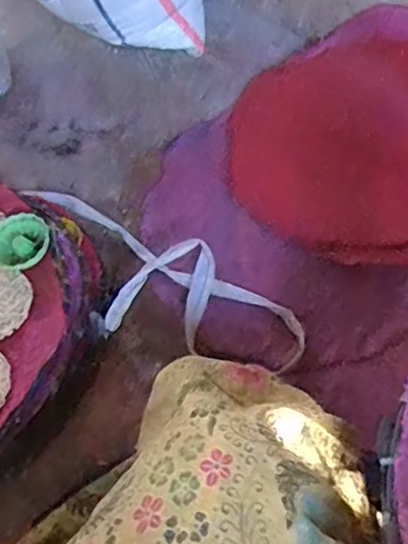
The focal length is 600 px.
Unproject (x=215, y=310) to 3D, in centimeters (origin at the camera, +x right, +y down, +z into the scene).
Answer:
(1.4, 4.0, 69.8)

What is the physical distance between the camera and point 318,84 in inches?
31.01

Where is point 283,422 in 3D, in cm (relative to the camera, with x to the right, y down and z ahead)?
(6.0, 10.7, 46.2)

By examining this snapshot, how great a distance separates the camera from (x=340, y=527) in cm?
43.7

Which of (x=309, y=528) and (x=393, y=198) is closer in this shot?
(x=309, y=528)

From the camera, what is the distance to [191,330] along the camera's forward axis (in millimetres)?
691

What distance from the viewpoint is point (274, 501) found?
0.410m

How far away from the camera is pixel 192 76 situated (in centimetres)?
86.9

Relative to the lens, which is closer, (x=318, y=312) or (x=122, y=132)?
(x=318, y=312)

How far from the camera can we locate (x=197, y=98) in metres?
0.844

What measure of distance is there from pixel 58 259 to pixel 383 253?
36.4cm

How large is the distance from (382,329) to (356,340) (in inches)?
1.19

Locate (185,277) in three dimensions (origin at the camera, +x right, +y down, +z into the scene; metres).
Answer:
(-0.020, 0.003, 0.714)

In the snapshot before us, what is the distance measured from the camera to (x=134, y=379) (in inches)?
26.83

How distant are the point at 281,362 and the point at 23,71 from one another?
0.569 meters

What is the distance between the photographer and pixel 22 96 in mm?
864

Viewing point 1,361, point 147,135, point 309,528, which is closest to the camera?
point 309,528

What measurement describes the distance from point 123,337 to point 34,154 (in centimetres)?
29.7

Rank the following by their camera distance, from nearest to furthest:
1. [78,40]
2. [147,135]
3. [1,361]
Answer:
1. [1,361]
2. [147,135]
3. [78,40]

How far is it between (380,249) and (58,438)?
393mm

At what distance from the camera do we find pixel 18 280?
658 millimetres

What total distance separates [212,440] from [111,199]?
1.381ft

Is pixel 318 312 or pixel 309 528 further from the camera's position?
pixel 318 312
